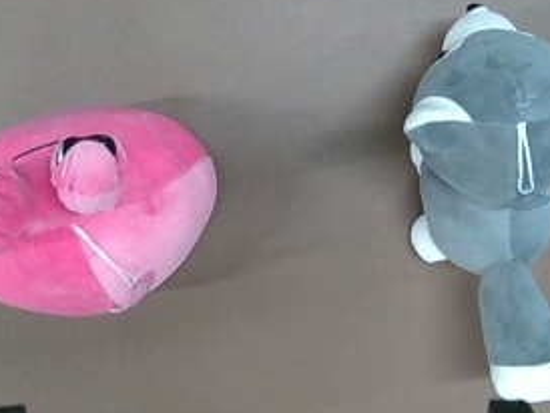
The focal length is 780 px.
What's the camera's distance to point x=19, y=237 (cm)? Somewhere near 48 centimetres.
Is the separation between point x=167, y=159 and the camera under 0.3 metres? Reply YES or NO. NO.
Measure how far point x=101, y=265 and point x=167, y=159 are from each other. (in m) About 0.08 metres.
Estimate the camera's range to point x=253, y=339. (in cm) Close to 66 centimetres.
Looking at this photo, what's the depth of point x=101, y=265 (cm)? About 50 centimetres.
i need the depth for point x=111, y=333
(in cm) Maybe 66 centimetres.
